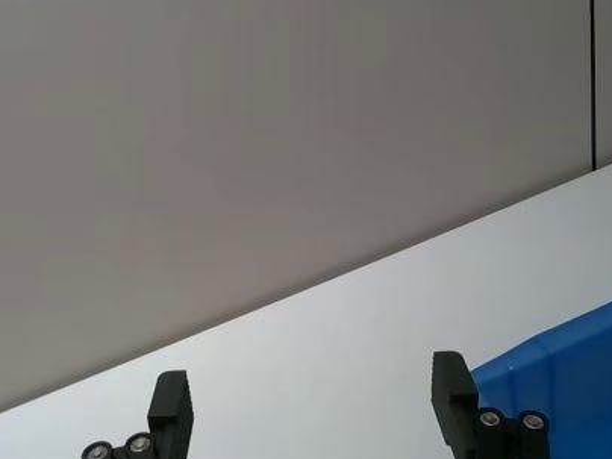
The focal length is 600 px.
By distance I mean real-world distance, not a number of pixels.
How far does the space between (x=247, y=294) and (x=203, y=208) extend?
0.085 m

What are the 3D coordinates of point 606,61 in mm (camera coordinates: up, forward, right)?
(141, 492, 251)

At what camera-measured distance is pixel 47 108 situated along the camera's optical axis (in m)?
0.361

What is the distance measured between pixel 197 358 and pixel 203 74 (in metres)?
0.202

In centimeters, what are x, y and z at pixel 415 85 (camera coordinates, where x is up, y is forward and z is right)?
(10.8, 44.2, 8.2)

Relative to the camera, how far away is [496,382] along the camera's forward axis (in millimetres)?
294

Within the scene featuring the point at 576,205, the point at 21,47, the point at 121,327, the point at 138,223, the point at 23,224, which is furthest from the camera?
the point at 576,205

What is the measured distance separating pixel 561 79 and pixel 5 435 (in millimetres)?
497

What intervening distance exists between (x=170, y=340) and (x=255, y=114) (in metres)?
0.189

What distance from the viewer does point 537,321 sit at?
41.3 cm

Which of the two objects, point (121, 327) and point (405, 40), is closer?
point (405, 40)

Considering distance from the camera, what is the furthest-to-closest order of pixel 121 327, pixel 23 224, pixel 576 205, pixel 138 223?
pixel 576 205
pixel 121 327
pixel 138 223
pixel 23 224

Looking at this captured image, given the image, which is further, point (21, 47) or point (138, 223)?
point (138, 223)

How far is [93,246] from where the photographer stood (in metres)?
0.413

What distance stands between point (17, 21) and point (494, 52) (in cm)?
33.5

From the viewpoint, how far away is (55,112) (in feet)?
1.192

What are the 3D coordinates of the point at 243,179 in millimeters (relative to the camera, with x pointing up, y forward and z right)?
(36, 429, -45)

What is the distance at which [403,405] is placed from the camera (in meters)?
0.380

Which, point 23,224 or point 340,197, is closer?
point 23,224

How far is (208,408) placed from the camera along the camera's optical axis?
1.315 ft

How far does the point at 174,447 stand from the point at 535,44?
426 mm

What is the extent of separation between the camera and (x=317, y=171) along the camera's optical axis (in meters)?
0.447

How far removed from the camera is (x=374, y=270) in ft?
1.576
